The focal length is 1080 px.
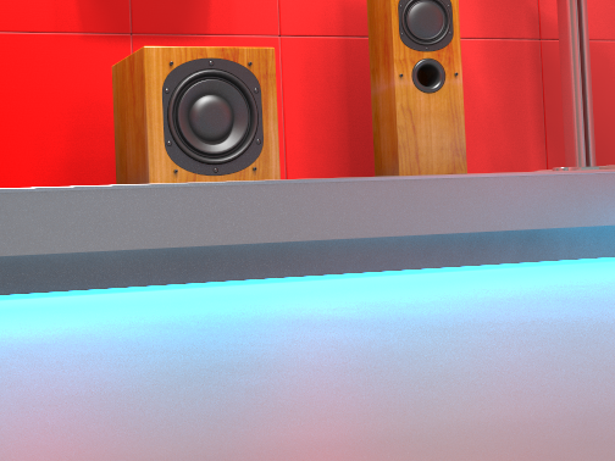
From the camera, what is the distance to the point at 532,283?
234cm

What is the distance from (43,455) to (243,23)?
281 centimetres

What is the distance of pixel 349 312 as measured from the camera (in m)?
1.81

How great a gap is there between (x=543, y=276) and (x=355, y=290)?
20.0 inches

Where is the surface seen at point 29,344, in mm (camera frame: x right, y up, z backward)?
(-389, -160, -1496)

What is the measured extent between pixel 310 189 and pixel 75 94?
0.95 meters

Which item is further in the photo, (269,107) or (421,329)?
(269,107)

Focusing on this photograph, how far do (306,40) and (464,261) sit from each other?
950 mm

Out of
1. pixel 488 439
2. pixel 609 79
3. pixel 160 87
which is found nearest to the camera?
pixel 488 439

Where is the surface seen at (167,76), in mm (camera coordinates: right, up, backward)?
(-355, 393, -2726)

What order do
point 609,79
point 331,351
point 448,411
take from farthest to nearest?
point 609,79 > point 331,351 > point 448,411

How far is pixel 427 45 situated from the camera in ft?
11.1

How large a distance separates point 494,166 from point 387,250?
98 cm

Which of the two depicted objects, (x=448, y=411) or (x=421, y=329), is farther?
(x=421, y=329)

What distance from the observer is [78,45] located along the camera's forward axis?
325cm

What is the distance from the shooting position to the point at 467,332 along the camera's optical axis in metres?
1.48

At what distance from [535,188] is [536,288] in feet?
2.64

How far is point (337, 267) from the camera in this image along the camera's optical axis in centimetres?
294

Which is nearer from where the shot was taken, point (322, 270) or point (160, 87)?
point (160, 87)

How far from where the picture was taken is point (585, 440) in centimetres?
79

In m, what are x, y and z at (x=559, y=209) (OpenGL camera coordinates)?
(0.67, 0.06, -2.99)

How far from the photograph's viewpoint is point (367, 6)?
3.32 metres

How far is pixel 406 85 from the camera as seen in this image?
312 centimetres
